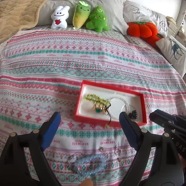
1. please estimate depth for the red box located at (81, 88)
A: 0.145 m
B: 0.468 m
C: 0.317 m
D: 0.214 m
D
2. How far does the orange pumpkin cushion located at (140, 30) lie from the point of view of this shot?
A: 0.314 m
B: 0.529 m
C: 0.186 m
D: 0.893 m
B
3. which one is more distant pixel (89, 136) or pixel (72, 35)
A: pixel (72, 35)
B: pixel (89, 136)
A
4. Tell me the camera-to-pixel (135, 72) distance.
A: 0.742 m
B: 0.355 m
B
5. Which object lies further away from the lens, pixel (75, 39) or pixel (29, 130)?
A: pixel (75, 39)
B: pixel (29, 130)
A
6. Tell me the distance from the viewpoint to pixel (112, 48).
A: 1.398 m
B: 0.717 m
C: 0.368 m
C
